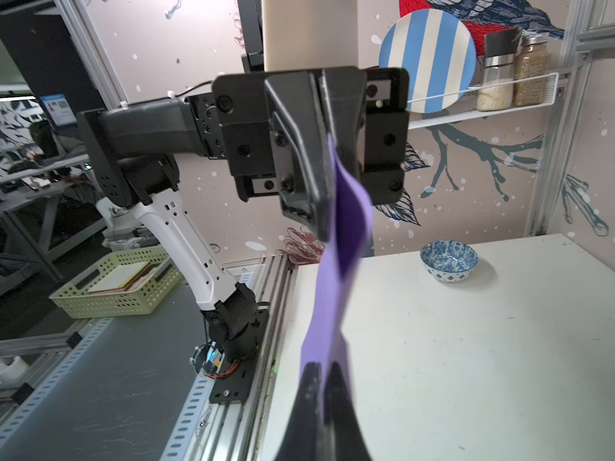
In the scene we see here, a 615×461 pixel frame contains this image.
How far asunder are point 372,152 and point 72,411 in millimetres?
713

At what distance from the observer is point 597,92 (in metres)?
0.507

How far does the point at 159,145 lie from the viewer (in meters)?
0.305

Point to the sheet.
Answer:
[344, 239]

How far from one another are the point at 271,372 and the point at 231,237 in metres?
0.426

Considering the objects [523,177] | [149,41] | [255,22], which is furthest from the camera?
[523,177]

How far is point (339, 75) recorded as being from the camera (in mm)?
112

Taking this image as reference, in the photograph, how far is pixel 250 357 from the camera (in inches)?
20.72

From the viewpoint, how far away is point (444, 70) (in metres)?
0.529

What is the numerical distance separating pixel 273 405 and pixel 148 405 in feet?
0.791

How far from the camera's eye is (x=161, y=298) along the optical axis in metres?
0.748

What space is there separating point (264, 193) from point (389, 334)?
0.445 metres

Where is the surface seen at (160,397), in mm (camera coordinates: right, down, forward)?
(-274, 294, 506)

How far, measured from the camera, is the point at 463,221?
72.9 cm

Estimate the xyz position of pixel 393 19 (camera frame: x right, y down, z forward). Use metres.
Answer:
(0.183, -0.419, 0.536)

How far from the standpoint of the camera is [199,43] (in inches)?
23.01

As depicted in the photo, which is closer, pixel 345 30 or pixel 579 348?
pixel 345 30

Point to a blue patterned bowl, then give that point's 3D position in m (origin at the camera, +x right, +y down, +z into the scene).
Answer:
(449, 261), at (0.351, 0.071, 0.618)

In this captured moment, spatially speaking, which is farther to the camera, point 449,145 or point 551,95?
point 449,145
